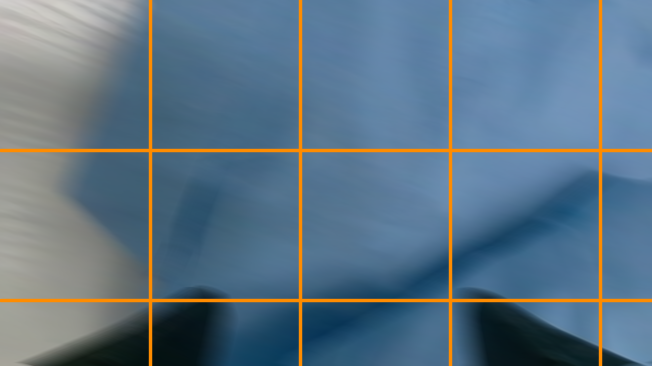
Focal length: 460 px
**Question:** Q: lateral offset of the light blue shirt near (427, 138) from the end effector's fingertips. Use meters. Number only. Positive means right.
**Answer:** 0.040

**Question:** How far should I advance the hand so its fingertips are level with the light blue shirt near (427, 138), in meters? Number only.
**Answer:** 0.107

